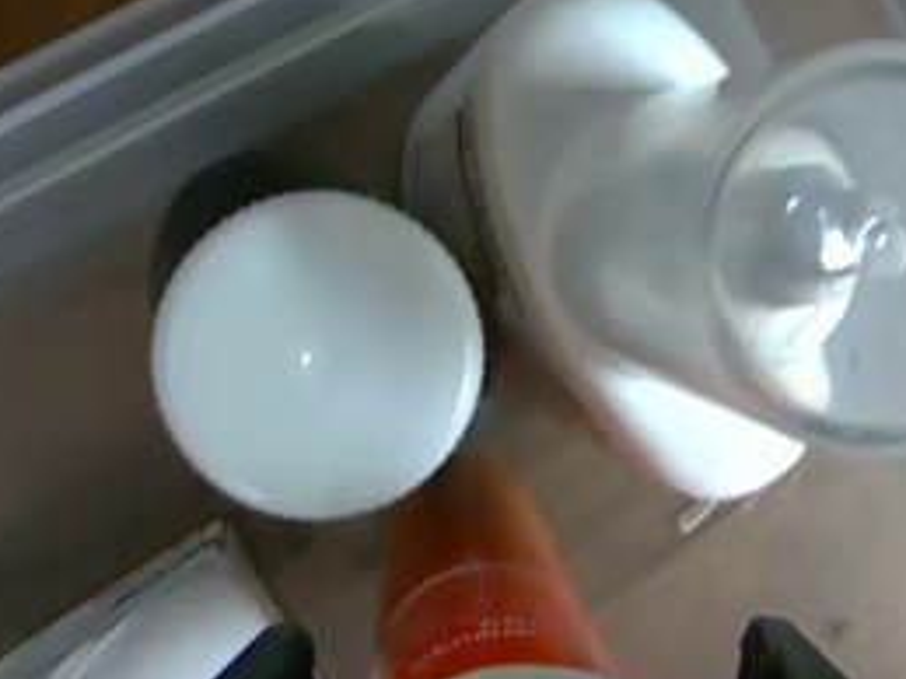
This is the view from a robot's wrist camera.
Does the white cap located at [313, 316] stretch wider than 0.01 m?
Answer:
Yes.
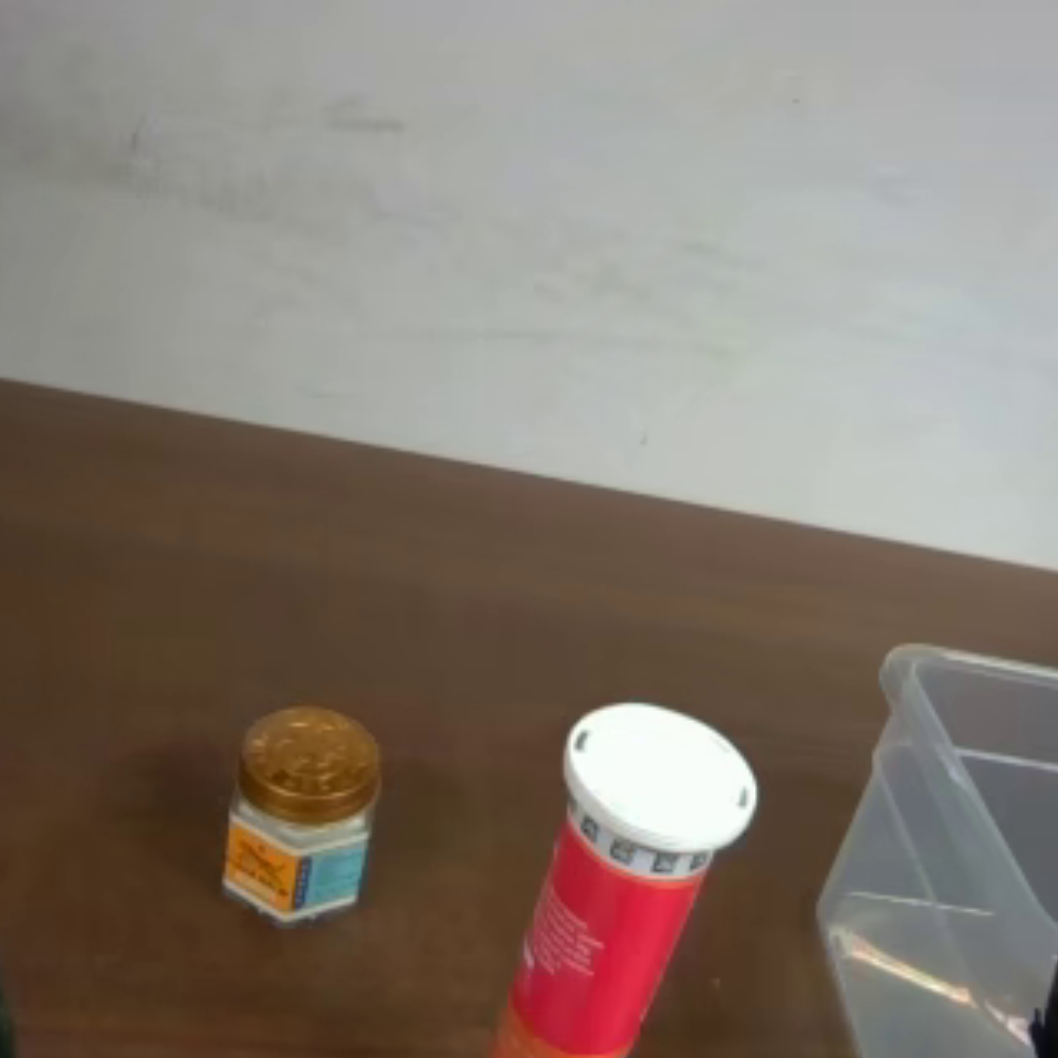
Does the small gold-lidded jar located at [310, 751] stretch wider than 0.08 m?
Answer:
No.
